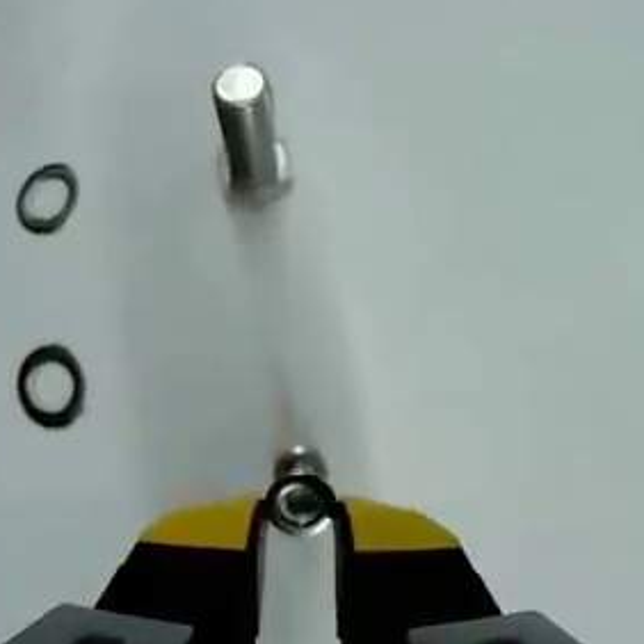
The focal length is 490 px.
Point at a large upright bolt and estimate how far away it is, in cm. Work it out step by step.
Pixel: (245, 135)
Opposite edges: (222, 140), (276, 129)
Size in pixels = sqrt((276 - 222)**2 + (140 - 129)**2) = 55 px
Physical size ~ 1.9 cm
Distance = focal length * physical size / size in pixels = 490 * 1.9 / 55 = 16.9 cm
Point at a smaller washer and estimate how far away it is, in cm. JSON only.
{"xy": [49, 387], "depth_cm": 18.7}
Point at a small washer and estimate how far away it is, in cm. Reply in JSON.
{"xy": [300, 503], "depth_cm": 12.1}
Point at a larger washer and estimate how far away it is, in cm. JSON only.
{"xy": [49, 195], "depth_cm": 20.7}
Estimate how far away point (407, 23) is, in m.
0.223
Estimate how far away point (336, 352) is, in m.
0.188
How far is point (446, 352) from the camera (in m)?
0.186
